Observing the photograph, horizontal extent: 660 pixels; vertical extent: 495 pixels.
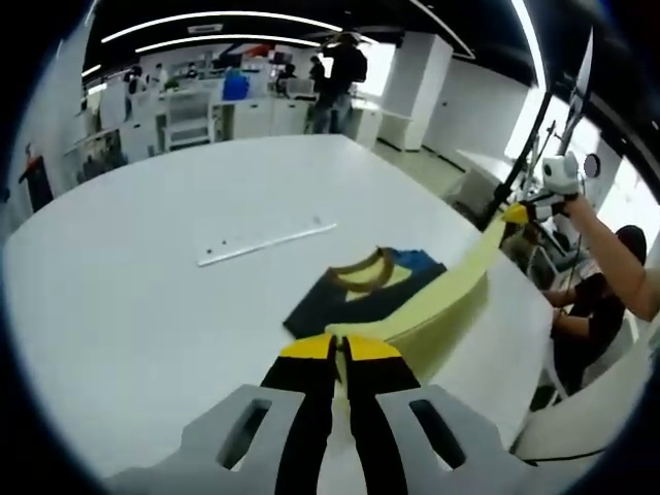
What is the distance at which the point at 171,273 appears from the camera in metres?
0.280

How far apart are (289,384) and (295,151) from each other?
0.780 meters

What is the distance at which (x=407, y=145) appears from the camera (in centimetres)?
384.1

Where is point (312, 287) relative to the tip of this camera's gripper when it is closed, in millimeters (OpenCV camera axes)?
(-38, 17, 207)

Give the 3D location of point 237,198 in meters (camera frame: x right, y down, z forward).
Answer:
(-0.233, -0.103, 0.458)

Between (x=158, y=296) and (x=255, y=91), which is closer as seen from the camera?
(x=158, y=296)

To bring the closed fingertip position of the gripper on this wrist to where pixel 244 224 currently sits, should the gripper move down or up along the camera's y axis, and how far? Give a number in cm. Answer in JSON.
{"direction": "up", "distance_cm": 8.8}

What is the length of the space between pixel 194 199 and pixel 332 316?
406 millimetres

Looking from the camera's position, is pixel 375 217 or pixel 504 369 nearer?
pixel 504 369

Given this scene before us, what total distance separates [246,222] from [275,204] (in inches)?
3.43

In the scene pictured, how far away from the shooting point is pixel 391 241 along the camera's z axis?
0.460 metres

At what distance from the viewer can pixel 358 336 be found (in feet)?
0.349

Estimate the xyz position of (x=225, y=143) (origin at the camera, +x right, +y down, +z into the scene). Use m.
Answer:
(-0.435, -0.380, 0.693)

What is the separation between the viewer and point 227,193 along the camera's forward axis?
466mm

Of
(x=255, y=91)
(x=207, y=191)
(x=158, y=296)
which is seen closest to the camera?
(x=158, y=296)

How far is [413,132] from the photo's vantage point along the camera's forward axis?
3688 millimetres

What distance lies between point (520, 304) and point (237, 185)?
78.5 cm

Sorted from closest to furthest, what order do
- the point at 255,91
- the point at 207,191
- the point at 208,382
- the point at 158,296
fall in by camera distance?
the point at 208,382, the point at 158,296, the point at 207,191, the point at 255,91

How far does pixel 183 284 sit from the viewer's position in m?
0.275

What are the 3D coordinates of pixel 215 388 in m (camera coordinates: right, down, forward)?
(-0.148, 0.173, 0.187)

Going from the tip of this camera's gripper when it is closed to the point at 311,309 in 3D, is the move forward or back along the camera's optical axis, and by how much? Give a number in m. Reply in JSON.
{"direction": "forward", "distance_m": 0.178}

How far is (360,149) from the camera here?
2.971 feet

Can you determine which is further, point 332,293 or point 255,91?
point 255,91

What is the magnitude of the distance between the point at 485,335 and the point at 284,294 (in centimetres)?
37.1

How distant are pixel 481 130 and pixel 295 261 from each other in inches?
187.17

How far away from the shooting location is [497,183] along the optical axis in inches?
60.19

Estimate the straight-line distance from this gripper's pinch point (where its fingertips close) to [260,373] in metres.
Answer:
0.171
